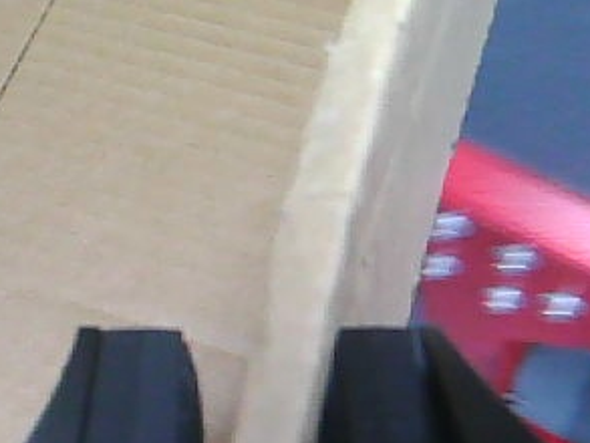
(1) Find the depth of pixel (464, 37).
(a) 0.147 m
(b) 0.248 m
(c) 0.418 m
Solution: a
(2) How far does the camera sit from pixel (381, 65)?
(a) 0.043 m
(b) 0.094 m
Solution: b
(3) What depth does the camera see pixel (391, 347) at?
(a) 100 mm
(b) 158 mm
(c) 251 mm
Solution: a
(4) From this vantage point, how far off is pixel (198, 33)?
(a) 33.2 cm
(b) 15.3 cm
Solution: a
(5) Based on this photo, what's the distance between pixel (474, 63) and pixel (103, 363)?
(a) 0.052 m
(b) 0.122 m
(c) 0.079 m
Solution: b
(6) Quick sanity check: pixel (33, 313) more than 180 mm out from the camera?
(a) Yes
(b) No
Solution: a
